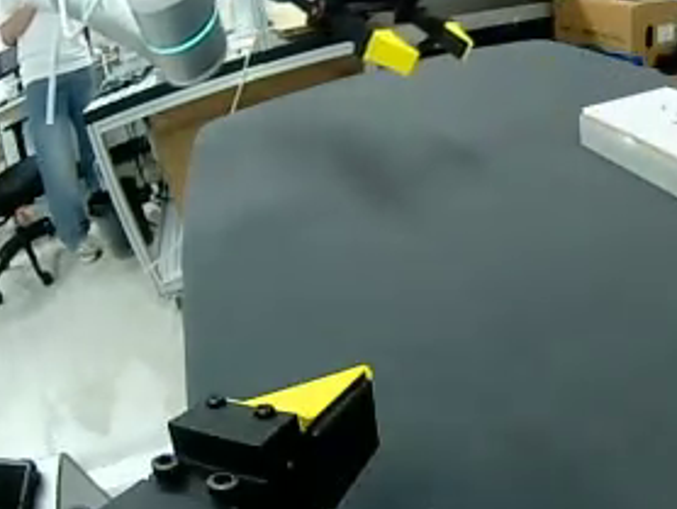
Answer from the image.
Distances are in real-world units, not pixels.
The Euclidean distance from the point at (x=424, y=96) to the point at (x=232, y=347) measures 535 millimeters.
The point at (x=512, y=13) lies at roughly 2162 millimeters from the camera.
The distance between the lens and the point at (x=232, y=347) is 387 millimeters.
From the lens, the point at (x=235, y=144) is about 757 millimeters away.
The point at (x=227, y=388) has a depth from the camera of 353 millimeters.
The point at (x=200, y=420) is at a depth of 87 millimeters.
